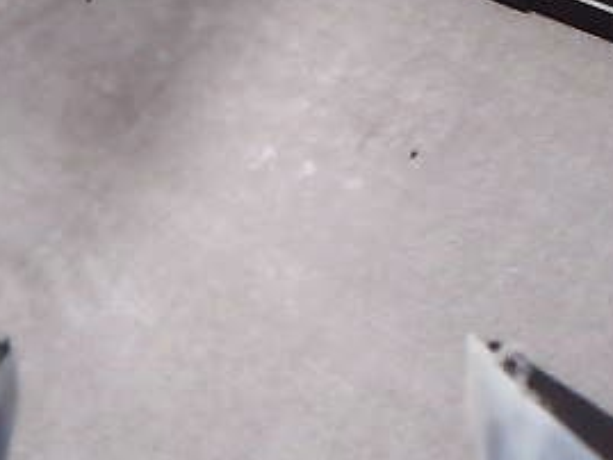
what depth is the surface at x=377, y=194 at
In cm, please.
Somewhere near 51.4 centimeters.
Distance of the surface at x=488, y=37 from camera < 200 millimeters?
no
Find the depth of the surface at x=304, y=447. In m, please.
Estimated at 0.470 meters.
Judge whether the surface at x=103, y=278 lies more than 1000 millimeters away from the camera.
no
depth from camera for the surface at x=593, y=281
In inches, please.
I'd say 19.1 inches.
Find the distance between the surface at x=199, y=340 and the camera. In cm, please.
Roughly 49.5 centimeters from the viewpoint.
